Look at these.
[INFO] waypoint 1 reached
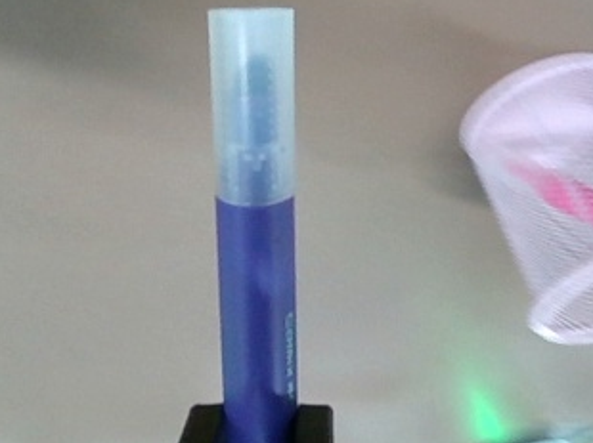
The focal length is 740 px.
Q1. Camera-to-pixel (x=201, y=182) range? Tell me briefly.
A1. The camera is 33.7 centimeters from pixel (x=201, y=182).

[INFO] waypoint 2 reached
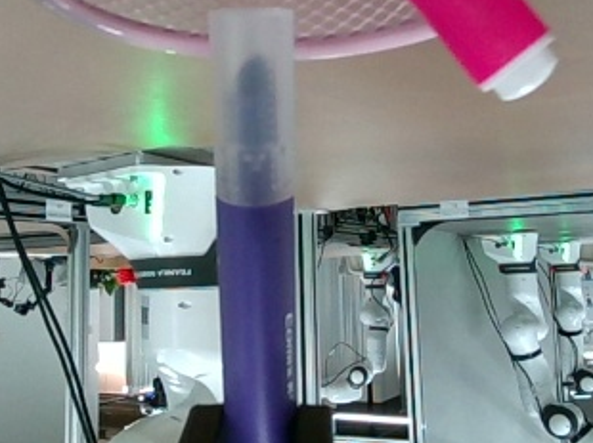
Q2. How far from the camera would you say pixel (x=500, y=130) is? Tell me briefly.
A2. Estimated at 76.4 centimeters.

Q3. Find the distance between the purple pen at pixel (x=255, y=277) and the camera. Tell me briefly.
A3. Roughly 13.9 centimeters from the viewpoint.

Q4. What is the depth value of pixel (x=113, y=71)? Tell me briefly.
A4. Approximately 50.5 centimeters.

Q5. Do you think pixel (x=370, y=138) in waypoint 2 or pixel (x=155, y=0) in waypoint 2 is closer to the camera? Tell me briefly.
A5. That would be pixel (x=155, y=0) in waypoint 2.

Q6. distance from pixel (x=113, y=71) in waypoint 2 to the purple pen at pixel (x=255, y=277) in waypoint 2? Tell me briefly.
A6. Approximately 40.0 centimeters.

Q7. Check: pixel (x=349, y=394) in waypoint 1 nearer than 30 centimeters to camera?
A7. no

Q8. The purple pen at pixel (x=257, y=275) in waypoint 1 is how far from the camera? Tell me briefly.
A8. 14.0 centimeters, roughly.

